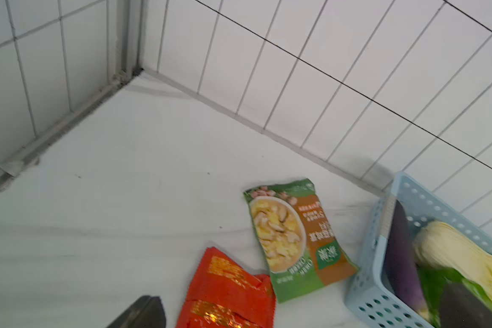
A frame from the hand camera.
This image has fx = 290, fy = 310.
[request] Looking at the front of a transparency of this image, is the soup packet at (x=309, y=262) on the right or left of the red packet at (x=227, y=312)?
[reply] right
[request] After swapping the positions of the red packet at (x=227, y=312) and the soup packet at (x=309, y=262) in an editor, which side of the soup packet at (x=309, y=262) is the red packet at (x=227, y=312) on, right or left?
[reply] right
